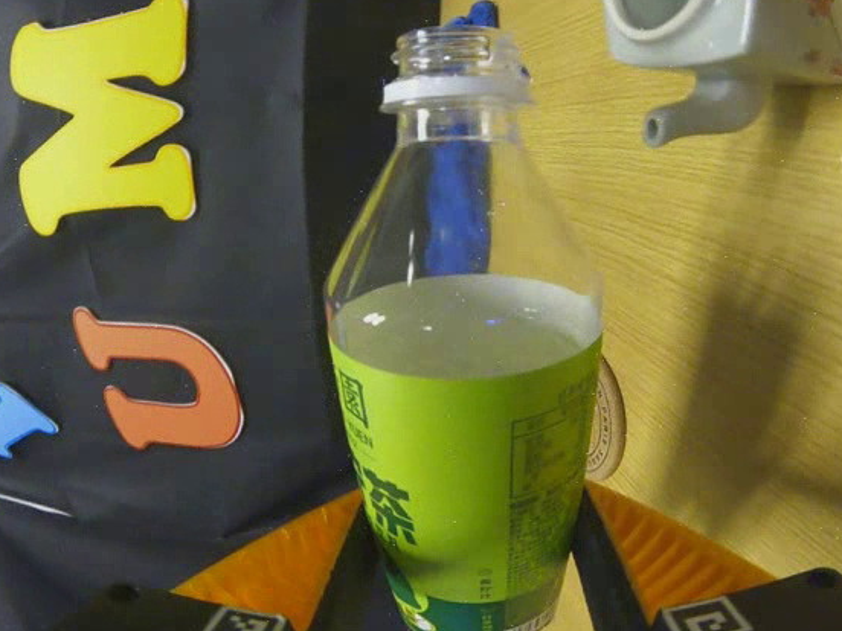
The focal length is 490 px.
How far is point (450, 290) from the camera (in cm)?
8.5
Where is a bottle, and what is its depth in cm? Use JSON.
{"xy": [464, 285], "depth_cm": 8.5}
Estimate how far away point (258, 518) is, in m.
0.758
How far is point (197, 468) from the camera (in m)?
0.699
